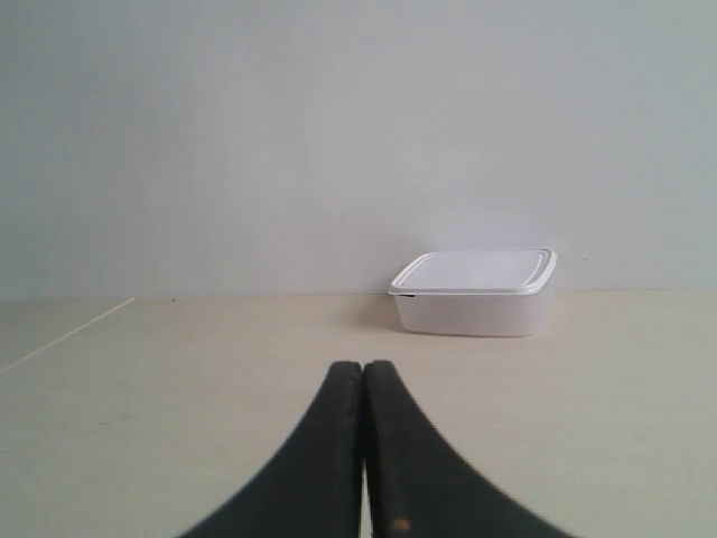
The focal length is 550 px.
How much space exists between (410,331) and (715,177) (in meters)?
0.38

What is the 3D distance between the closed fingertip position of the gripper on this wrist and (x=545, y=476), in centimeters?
35.8

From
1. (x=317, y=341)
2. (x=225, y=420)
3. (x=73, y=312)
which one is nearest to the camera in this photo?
(x=225, y=420)

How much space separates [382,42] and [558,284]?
1.247ft

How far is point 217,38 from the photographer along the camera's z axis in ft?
2.60

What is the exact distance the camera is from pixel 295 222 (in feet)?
2.83

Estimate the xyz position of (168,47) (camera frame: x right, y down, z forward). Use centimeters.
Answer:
(-28.1, -29.8, 83.2)

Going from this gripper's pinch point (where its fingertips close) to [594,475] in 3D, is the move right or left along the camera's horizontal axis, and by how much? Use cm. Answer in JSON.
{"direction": "right", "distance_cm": 17.3}

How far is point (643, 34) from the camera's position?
57.3cm

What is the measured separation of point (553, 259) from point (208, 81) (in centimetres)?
55.0

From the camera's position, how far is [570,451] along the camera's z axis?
43.9 centimetres

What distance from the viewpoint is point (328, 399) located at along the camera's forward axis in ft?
0.32

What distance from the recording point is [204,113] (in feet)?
2.80

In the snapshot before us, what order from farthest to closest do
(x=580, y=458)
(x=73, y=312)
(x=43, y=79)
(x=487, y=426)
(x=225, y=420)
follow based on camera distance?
(x=73, y=312) > (x=43, y=79) > (x=225, y=420) > (x=487, y=426) > (x=580, y=458)

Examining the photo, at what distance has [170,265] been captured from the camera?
1.02 metres

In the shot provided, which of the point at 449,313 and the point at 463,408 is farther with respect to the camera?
the point at 449,313

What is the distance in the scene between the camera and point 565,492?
40.1 cm

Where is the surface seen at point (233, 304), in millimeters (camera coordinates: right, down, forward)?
(-208, 97, 933)

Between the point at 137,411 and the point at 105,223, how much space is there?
19.73 inches

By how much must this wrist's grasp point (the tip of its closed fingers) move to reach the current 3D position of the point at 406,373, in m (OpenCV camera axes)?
(0.052, 0.105, 0.484)

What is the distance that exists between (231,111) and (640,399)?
64.9 centimetres

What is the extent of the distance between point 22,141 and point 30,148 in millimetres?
21

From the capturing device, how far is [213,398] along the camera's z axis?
0.65 m

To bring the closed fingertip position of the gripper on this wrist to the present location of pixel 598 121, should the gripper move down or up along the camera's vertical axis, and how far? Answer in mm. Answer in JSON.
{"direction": "up", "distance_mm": 174}

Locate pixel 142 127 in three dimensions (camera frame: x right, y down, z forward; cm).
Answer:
(-35.2, -19.7, 91.4)

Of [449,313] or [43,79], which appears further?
[43,79]

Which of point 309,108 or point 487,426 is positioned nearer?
point 487,426
